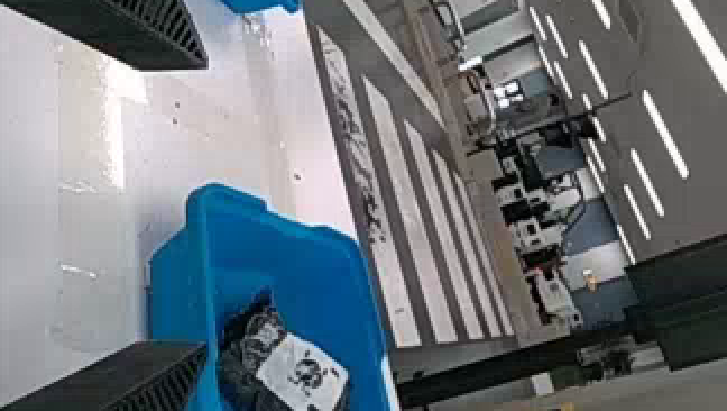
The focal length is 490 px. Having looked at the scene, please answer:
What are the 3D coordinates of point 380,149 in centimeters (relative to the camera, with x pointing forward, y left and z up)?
(372.0, -13.2, 42.8)

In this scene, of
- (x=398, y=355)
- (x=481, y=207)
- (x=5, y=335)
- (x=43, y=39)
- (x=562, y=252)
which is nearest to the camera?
(x=5, y=335)

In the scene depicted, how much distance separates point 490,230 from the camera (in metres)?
7.430

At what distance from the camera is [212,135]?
0.484 m

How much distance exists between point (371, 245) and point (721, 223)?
172.39 inches

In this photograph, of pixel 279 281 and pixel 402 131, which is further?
pixel 402 131

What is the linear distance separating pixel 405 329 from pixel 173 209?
8.511ft

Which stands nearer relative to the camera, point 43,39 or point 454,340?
point 43,39

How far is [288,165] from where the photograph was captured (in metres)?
0.605

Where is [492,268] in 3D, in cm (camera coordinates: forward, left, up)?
(651.8, -174.5, -84.9)

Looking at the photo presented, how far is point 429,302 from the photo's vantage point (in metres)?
3.500

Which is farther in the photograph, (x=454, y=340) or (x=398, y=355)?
(x=454, y=340)

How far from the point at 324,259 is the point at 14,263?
0.868 feet

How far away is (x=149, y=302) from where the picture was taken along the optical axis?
1.120ft

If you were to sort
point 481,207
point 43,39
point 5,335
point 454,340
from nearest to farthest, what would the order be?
point 5,335
point 43,39
point 454,340
point 481,207

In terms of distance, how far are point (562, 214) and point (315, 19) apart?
6.158 meters

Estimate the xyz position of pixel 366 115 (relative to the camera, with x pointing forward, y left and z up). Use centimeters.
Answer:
(370.2, -2.9, 68.1)

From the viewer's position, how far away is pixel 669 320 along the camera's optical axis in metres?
1.389

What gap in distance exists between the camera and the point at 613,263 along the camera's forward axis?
8086mm

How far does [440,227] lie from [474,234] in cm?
166.0

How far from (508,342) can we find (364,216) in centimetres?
353.5

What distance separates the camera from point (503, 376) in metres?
1.587

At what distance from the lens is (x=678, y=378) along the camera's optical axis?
6.628 feet
